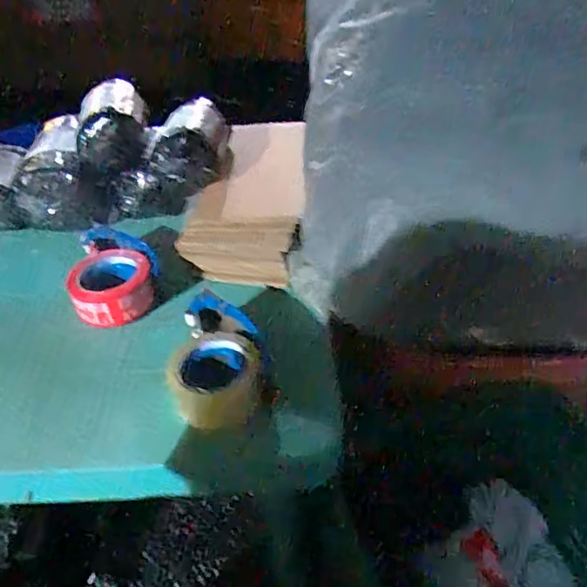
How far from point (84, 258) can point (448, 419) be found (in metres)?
0.54

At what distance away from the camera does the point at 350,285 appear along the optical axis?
711 mm

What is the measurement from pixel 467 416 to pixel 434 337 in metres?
0.15

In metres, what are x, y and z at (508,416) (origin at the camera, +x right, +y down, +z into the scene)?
(0.292, 0.167, 0.795)

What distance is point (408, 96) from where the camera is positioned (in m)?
0.69

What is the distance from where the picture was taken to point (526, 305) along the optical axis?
705 mm

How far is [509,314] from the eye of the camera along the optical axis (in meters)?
0.71

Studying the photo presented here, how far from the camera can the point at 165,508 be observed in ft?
2.93

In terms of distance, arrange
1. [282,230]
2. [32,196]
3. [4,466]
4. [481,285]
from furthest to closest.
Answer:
[32,196] → [282,230] → [481,285] → [4,466]

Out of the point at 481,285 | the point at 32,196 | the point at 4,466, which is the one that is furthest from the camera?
the point at 32,196

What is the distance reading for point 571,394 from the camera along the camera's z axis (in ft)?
2.51

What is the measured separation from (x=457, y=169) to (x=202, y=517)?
24.51 inches

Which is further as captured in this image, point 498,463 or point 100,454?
point 498,463

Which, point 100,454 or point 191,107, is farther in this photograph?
point 191,107

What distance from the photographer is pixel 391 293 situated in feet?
2.29

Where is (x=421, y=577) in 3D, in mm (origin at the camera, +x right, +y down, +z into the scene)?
(183, 405, 834)

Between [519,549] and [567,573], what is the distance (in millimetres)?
66

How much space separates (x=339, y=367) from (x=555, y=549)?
393 mm

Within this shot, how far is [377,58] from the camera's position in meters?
0.72

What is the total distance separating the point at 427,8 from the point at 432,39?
3.7 cm

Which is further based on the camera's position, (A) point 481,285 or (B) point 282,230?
(B) point 282,230

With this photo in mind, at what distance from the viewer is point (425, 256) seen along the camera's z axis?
65.3 centimetres

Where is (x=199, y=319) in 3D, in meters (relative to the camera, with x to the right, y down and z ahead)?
(-0.109, 0.030, 0.678)
